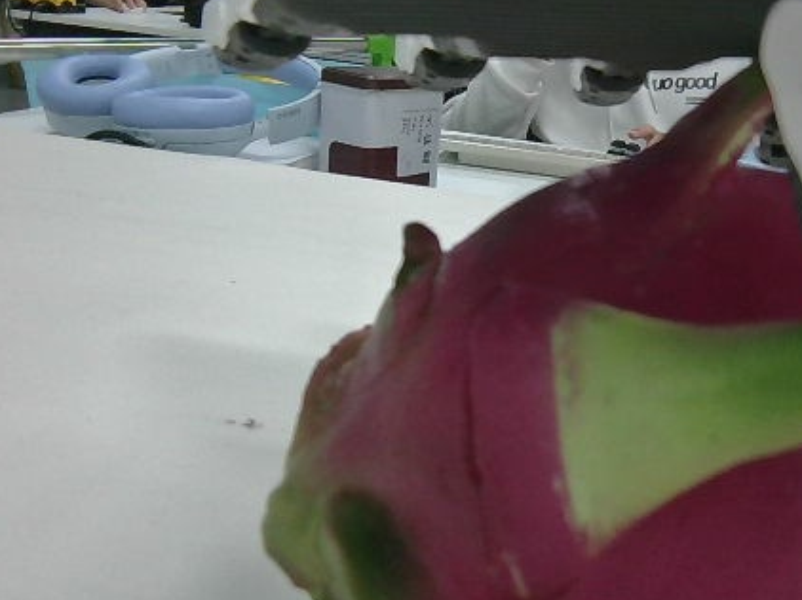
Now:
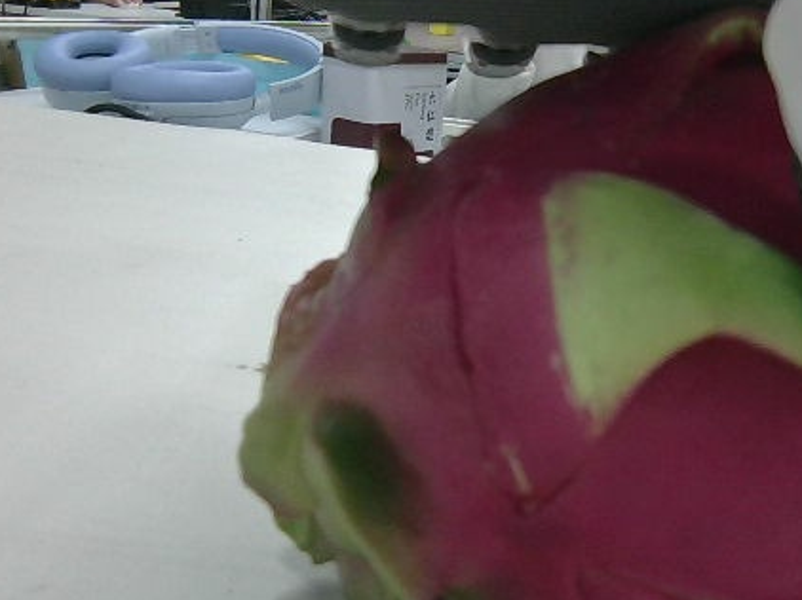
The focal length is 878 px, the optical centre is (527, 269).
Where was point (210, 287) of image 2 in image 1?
[202, 334]
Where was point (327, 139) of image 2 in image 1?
[325, 165]
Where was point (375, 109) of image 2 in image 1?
[372, 133]
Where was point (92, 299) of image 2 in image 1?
[87, 348]
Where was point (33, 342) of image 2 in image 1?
[29, 396]
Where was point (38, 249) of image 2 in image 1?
[37, 293]
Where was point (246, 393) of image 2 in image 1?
[233, 451]
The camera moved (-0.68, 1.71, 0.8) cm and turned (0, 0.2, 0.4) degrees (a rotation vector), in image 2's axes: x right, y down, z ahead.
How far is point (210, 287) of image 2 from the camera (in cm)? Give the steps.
Same point in image 1: (202, 334)
Lens distortion: small
Without the rotation = (202, 334) rotated by (0, -0.2, -0.4) degrees = (199, 336)
Disparity in y = 336 - 287 = 49 px
Pixels from centre = 336 - 269 = 67 px
Depth = (focal length * move down - pixels from centre * move ahead) / disparity = (878 * 1.71 - 67 * 0.8) / 49 = (1501.38 - 53.6) / 49 = 1447.78 / 49 = 29.5 cm
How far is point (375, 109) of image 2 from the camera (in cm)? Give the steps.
Same point in image 1: (372, 133)
Lens distortion: small
Without the rotation = (372, 133) rotated by (0, -0.2, -0.4) degrees = (368, 134)
Disparity in y = 134 - 109 = 25 px
Pixels from centre = 134 - 269 = -135 px
Depth = (focal length * move down - pixels from centre * move ahead) / disparity = (878 * 1.71 - (-135) * 0.8) / 25 = (1501.38 - (-108)) / 25 = 1609.38 / 25 = 64.4 cm
